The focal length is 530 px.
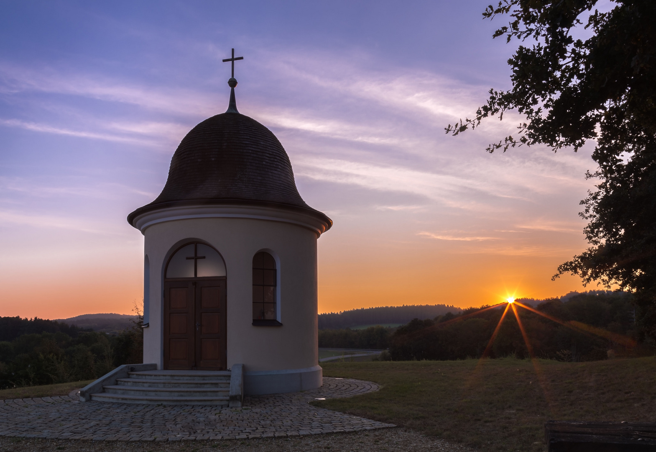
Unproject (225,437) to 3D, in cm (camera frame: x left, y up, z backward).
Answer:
(141, -291, -727)

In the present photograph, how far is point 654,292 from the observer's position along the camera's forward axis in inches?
528

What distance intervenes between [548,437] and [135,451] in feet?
16.3

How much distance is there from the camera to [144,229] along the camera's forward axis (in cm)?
1309

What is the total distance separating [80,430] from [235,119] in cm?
841

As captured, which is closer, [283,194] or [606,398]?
[606,398]

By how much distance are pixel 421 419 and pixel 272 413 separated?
8.33 ft

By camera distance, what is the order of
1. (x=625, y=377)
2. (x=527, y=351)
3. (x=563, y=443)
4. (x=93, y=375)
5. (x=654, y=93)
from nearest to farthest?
(x=563, y=443) → (x=654, y=93) → (x=625, y=377) → (x=93, y=375) → (x=527, y=351)

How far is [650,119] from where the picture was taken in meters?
6.32

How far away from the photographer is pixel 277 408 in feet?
31.6

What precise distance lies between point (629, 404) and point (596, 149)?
4.94 m

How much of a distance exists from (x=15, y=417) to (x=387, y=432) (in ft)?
20.8

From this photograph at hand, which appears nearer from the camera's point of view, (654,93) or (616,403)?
(654,93)

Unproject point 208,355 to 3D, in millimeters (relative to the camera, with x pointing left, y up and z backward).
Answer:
(2676, -2916, -11828)

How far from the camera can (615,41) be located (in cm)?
555

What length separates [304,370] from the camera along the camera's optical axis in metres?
12.3

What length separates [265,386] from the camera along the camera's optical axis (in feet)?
37.7

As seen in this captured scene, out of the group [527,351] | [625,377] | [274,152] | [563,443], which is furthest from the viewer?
[527,351]

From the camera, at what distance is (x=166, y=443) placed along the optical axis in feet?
23.0

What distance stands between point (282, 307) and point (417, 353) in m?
35.4

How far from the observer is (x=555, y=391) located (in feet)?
36.0

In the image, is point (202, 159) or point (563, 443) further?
point (202, 159)

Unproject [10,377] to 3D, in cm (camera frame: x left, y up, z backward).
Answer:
(1307, -622, -2169)
